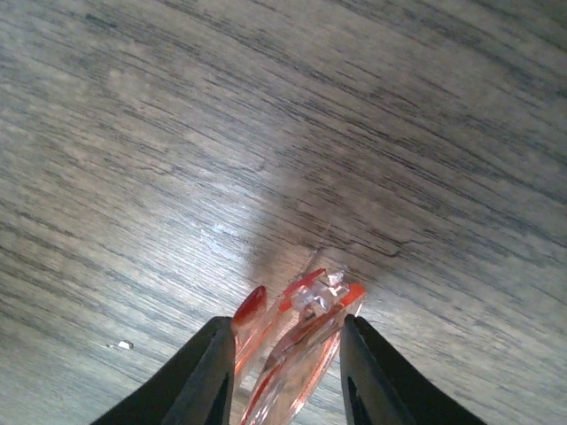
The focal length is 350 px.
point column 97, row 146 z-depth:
10 cm.
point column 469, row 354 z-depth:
11 cm.
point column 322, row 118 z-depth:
9 cm.
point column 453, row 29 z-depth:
7 cm.
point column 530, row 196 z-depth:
9 cm.
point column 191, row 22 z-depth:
8 cm.
